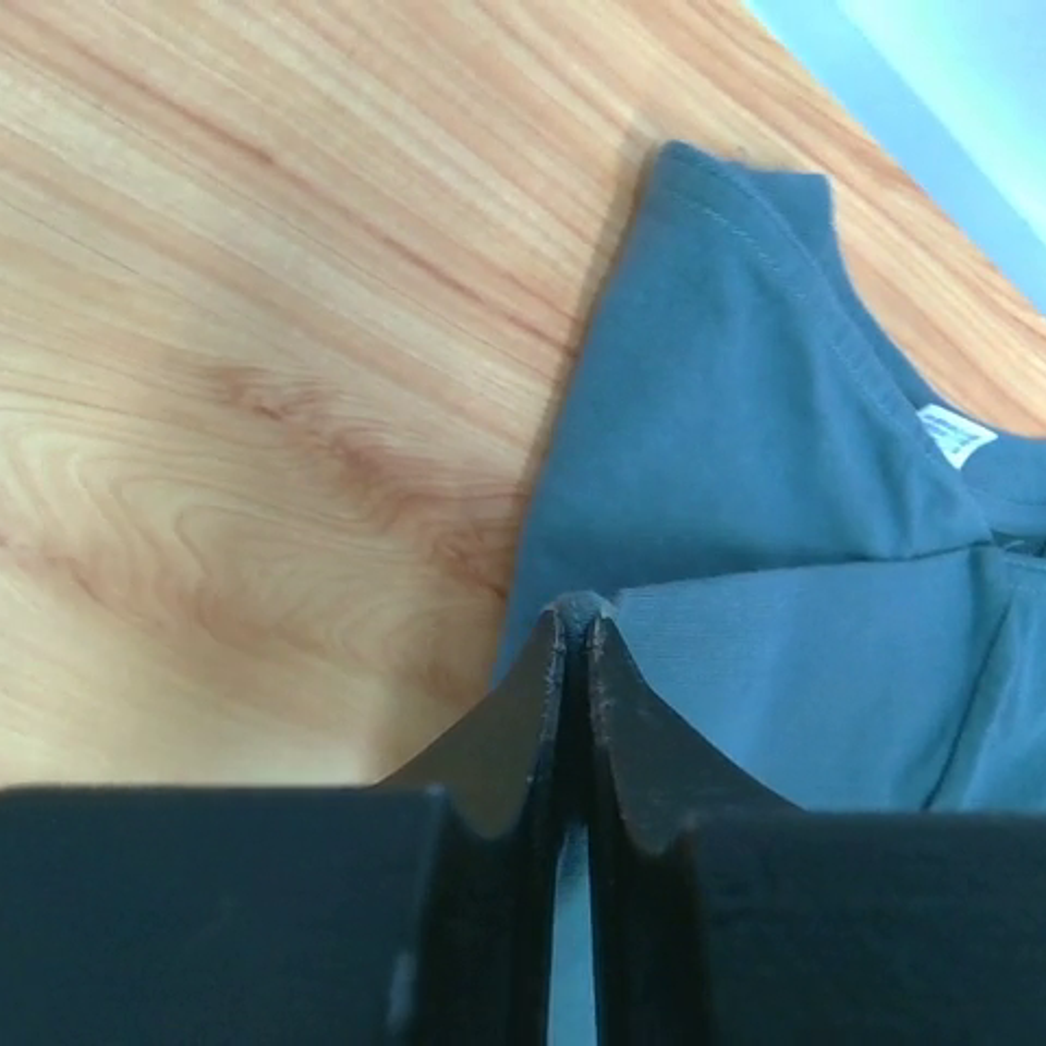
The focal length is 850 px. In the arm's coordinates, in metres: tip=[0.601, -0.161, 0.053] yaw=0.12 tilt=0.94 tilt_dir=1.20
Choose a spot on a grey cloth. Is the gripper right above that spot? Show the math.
Grey cloth: at (907, 604)
Where the gripper would land: (485, 616)
Offset right in the picture ≈ 0.121 m
Offset up in the picture ≈ -0.006 m
Picture right, in the arm's axes = (cos(yaw), sin(yaw)) = (cos(0.12), sin(0.12)) = (0.993, 0.120)
Picture up, in the arm's axes = (-sin(yaw), cos(yaw)) = (-0.120, 0.993)
Move = offset right * picture right + offset up * picture up = 0.121 * (0.993, 0.120) + (-0.006) * (-0.120, 0.993) = (0.121, 0.009) m
New position = tip + move = (0.601, -0.161) + (0.121, 0.009) = (0.722, -0.152) m
Distance to move = sqrt(0.121^2 + 0.009^2) = 0.121 m
Lined up (within 0.02 m)? 0.121 >= 0.02, so no
